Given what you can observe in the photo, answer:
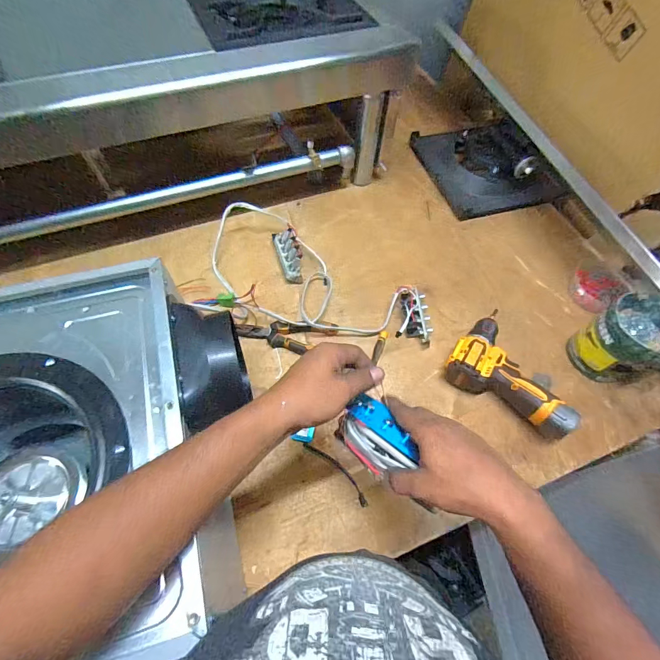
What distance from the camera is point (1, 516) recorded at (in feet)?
1.314

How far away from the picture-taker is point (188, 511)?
0.285 metres

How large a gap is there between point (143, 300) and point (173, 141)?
1.643 ft

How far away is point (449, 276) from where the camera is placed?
2.481 ft

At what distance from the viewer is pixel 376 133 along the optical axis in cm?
78.0

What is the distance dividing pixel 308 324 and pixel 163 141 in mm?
512

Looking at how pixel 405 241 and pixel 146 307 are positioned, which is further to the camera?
pixel 405 241

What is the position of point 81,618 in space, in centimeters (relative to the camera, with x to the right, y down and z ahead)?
(-16.1, 18.7, 23.6)

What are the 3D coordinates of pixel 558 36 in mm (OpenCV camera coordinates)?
(492, -631, 784)

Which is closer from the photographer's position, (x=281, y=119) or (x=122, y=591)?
(x=122, y=591)

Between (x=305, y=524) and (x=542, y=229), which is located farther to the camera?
(x=542, y=229)

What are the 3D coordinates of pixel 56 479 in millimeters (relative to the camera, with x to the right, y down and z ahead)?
(-318, 174, 424)

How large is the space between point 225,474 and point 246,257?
1.753ft

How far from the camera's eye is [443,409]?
61.1cm

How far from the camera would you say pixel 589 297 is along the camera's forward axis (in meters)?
0.726

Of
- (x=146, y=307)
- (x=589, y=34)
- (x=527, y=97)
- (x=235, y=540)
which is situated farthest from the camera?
(x=527, y=97)

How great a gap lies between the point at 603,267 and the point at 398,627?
84.4cm

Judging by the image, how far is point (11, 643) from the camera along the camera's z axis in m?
0.217

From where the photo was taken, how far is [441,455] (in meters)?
0.333

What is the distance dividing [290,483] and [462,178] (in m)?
0.773

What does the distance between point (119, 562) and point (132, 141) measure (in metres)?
0.743

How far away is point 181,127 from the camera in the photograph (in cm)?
77.9

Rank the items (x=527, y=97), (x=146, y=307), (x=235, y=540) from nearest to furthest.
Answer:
(x=146, y=307), (x=235, y=540), (x=527, y=97)
